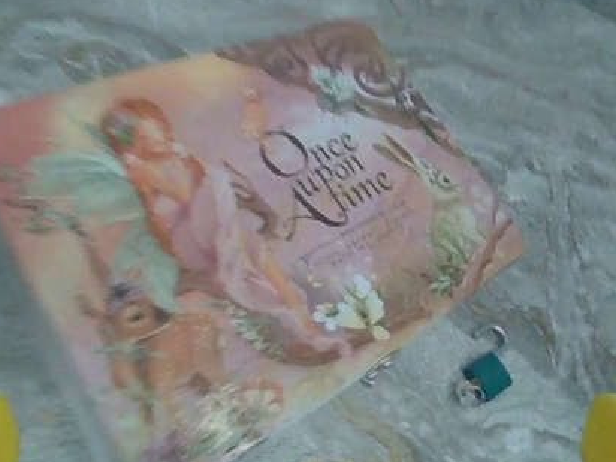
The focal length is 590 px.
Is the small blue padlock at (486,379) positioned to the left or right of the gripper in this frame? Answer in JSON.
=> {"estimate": "right"}
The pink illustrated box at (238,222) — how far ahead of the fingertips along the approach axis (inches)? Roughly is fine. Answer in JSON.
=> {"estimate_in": 7}
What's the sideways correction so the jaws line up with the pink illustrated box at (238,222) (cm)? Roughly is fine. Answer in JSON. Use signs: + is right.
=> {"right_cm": -3}
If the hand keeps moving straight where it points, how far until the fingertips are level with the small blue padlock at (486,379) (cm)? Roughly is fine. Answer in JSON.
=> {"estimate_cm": 22}
